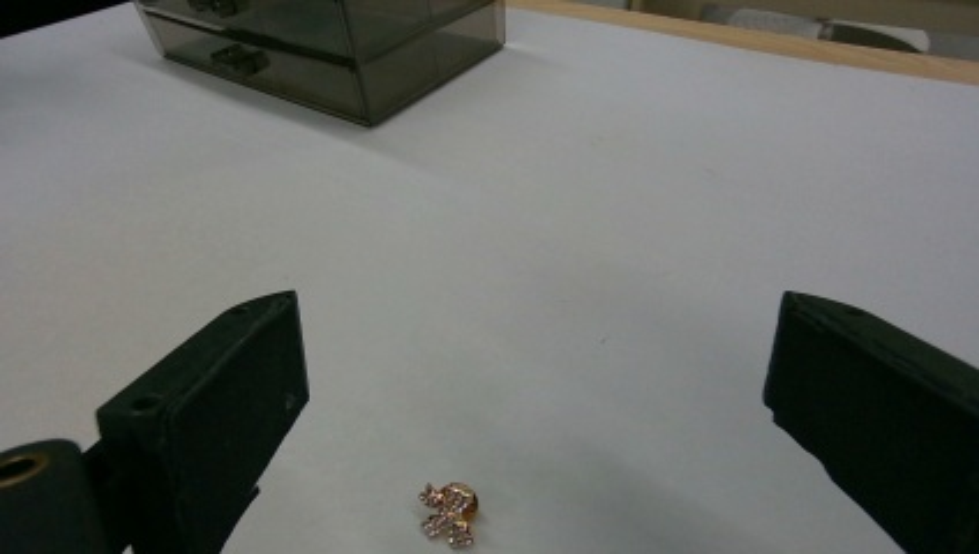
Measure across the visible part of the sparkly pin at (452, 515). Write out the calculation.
Physical size ~ 1.2 cm
Edge pixels: (428, 515), (474, 515)
Size in pixels = 474 - 428 = 46 px
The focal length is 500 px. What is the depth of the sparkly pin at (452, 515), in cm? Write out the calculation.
Distance from the camera = focal length * physical size / size in pixels = 500 * 1.2 / 46 = 13.0 cm
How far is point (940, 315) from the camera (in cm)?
16.6
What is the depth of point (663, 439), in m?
0.142
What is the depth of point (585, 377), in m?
0.159
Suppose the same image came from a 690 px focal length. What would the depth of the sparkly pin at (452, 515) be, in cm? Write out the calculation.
Distance from the camera = focal length * physical size / size in pixels = 690 * 1.2 / 46 = 18.0 cm
